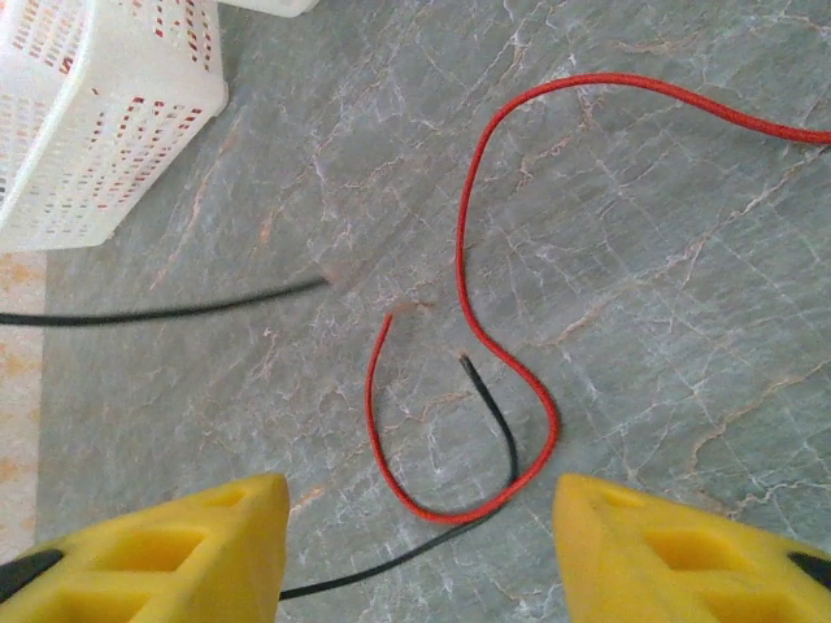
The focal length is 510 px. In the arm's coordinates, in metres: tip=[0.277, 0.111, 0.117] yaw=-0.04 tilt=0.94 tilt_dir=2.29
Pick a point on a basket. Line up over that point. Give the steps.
Basket: pixel (111, 83)
Spot straight below the gripper: (634, 451)
Gap right in the picture ≈ -0.273 m
Gap up in the picture ≈ 0.213 m
Picture right, in the arm's axes = (cos(yaw), sin(yaw)) = (cos(-0.04), sin(-0.04)) = (0.999, -0.040)
Picture up, in the arm's axes = (-sin(yaw), cos(yaw)) = (0.040, 0.999)
Move = gap right · picture right + gap up · picture up = -0.273 · (0.999, -0.040) + 0.213 · (0.040, 0.999) = (-0.264, 0.224) m
New position = tip + move = (0.277, 0.111) + (-0.264, 0.224) = (0.013, 0.335) m
Distance to move = √((-0.264)² + 0.224²) = 0.346 m
Already lined up (within 0.02 m)? 0.346 ≥ 0.02, so no
